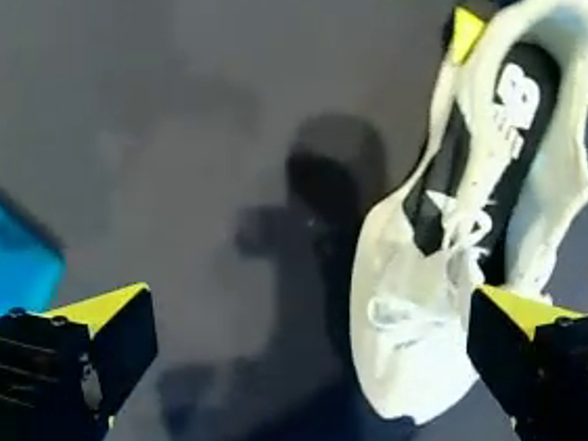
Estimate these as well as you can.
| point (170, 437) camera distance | 0.325 m |
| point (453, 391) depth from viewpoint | 0.257 m |
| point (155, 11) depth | 0.307 m |
